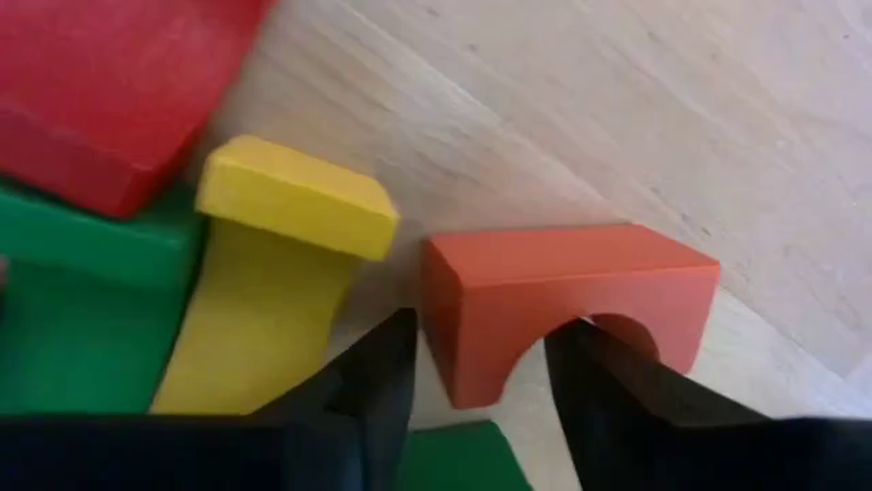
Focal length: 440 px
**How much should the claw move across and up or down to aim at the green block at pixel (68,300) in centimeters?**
7.2 centimeters to the left and 2.2 centimeters up in the end effector's frame.

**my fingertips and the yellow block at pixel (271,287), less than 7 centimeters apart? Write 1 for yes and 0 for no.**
1

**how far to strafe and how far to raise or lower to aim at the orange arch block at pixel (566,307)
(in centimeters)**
Move the gripper 1.5 centimeters to the right and 1.4 centimeters up.

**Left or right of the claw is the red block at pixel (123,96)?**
Left, that's it.

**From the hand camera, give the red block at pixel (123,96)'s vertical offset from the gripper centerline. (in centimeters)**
Target offset 5.4 centimeters up.

